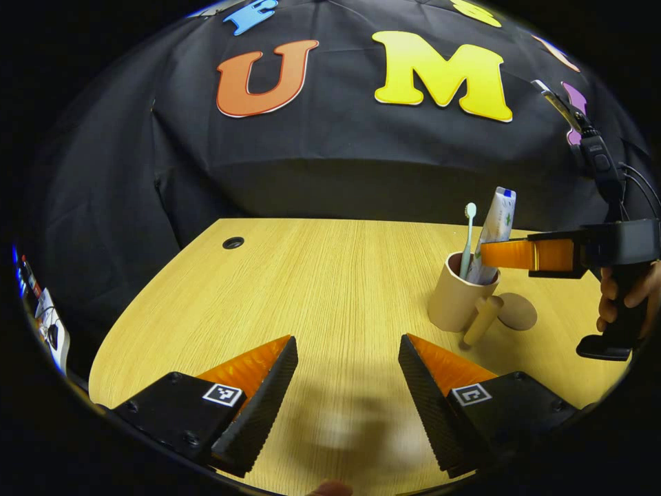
depth of the surface at [255, 373] ~94 millimeters
From the camera, how far is the tan cup near [453, 303]? ~217 millimeters
Tell which is farther away: the light wood-grain worktop near [326, 289] or the surface at [409, 240]. the surface at [409, 240]
